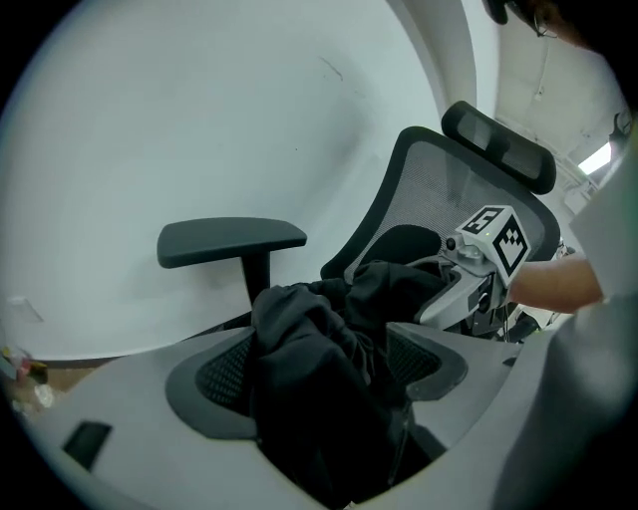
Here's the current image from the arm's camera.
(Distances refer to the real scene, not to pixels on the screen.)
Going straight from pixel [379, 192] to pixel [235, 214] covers 0.344 metres.
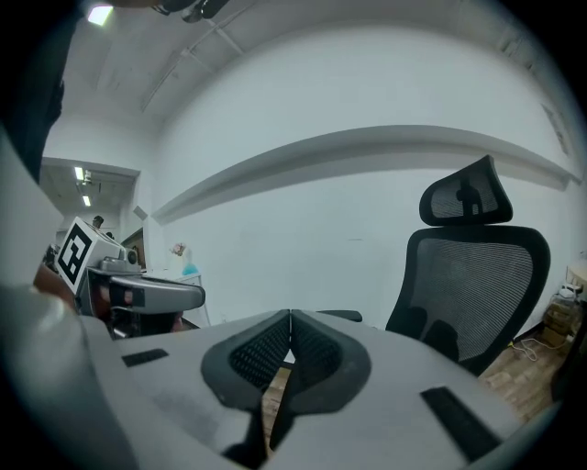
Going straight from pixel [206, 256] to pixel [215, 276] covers 0.188 metres.
